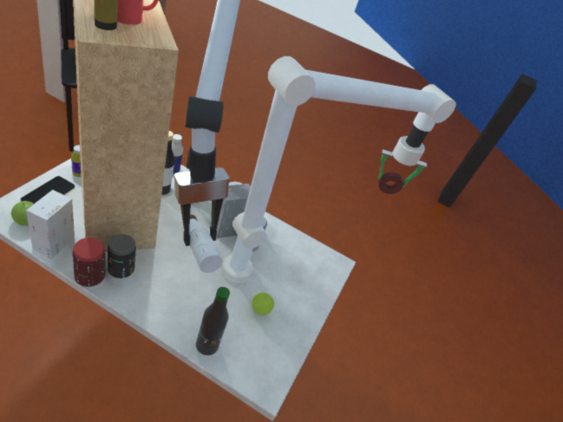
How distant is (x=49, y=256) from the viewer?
1188 mm

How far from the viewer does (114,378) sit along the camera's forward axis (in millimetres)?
1750

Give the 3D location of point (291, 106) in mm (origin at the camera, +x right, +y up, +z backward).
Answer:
(19, 218, -928)

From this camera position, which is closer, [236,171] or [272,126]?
[272,126]

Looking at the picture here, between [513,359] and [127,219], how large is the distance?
2.173 m

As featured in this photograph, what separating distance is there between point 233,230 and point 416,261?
167.7 centimetres

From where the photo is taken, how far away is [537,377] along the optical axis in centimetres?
236.0

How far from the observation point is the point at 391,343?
225.8cm

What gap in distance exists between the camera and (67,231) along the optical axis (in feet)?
3.972

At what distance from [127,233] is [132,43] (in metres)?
0.551

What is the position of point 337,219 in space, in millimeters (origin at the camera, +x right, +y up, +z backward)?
(356, -55, -2846)

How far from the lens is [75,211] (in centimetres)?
133.4

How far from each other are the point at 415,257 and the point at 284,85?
214.3cm

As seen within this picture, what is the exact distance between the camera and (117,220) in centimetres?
118.6

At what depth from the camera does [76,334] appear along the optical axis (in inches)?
72.19

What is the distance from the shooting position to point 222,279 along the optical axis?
1302mm

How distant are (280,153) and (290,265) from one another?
50.2 cm

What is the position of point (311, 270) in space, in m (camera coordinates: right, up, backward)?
(0.096, -0.191, -1.425)

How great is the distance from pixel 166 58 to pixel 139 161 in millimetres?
276
